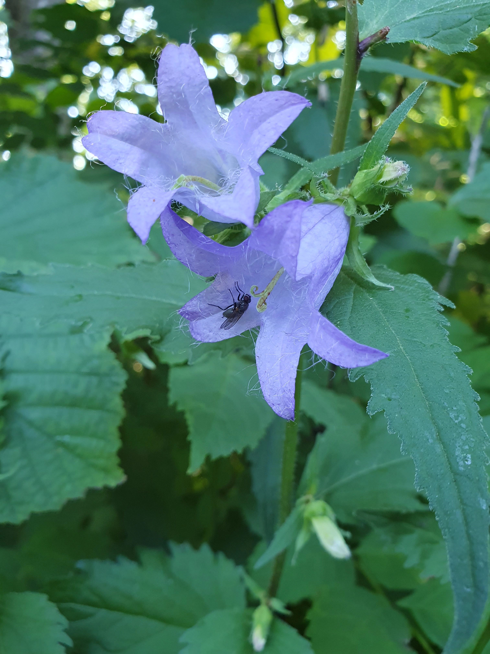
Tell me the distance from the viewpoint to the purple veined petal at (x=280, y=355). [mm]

96 millimetres

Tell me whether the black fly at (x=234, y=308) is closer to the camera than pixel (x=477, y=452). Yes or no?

No

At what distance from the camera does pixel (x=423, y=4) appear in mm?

111 millimetres

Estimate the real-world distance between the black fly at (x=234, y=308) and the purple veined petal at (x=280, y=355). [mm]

16 millimetres

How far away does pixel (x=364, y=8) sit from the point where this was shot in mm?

114 millimetres

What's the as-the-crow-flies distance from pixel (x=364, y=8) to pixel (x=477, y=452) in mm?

85 millimetres

